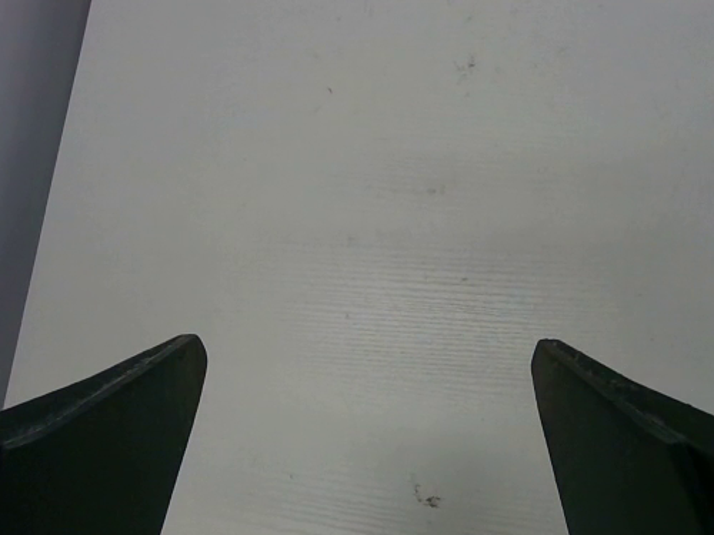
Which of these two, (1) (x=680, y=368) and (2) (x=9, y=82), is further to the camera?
(2) (x=9, y=82)

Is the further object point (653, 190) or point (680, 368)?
point (653, 190)

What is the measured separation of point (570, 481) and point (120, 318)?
1.070 ft

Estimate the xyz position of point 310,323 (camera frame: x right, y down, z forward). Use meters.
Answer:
(-0.028, 0.035, 0.348)

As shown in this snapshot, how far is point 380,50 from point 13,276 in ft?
1.005

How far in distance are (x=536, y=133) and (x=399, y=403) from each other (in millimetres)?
188

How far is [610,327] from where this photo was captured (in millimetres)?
314

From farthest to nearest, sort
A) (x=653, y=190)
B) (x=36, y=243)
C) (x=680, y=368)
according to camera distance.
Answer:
(x=36, y=243), (x=653, y=190), (x=680, y=368)

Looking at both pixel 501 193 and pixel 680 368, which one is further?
pixel 501 193

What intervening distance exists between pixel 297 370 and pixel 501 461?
0.433 ft

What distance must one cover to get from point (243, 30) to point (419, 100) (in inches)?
5.49

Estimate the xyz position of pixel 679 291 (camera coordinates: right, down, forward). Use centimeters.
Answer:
(18.6, 1.4, 31.1)

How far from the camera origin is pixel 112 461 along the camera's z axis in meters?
0.104

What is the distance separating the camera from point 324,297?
350mm

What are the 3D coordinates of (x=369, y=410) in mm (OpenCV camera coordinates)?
(8, 85, 329)

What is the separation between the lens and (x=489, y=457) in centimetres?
31.1

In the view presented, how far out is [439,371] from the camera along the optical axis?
0.326 meters

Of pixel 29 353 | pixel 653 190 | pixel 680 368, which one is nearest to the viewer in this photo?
pixel 680 368

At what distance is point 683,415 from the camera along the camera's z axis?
86 mm

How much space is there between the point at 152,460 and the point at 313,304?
0.757 ft

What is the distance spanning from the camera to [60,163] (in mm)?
409

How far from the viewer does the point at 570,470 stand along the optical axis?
11.6 cm

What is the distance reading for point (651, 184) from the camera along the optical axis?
327 millimetres
